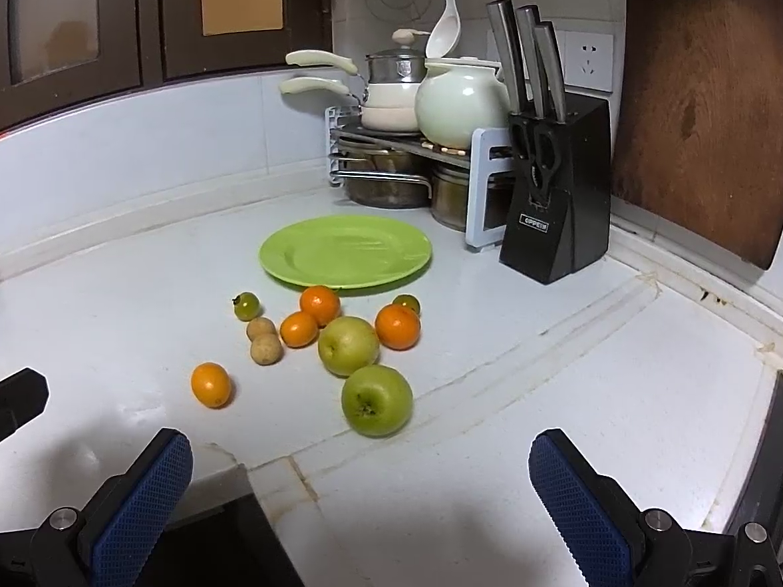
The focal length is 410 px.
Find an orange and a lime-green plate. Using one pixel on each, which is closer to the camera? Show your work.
Orange: pixel (397, 327), depth ≈ 35.9 cm
Lime-green plate: pixel (338, 251), depth ≈ 54.6 cm
Depths: 35.9 < 54.6
Closer: orange
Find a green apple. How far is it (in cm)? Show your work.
Location: (375, 396)
Opposite edges: (377, 365), (377, 437)
Size in pixels = 437 − 365 = 72 px
Actual size ≈ 5.1 cm
Depth = focal length × actual size / size in pixels = 410 × 5.1 / 72 = 29.0 cm
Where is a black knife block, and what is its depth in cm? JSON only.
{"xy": [556, 233], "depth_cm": 44.0}
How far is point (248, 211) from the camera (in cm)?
71.1
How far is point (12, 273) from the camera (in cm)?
55.2
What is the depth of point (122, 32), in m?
0.534
